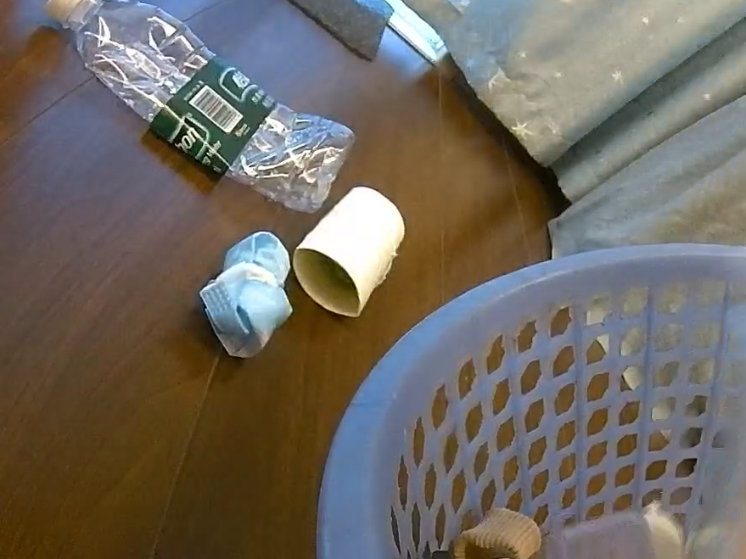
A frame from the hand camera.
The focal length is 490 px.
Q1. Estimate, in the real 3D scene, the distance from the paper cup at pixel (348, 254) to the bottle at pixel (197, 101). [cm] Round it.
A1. 17cm

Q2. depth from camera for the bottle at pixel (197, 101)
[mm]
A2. 304mm

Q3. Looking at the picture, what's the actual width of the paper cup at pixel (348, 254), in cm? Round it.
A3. 6cm

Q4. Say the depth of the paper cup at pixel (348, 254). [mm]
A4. 303mm

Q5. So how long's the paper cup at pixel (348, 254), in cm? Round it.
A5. 9cm

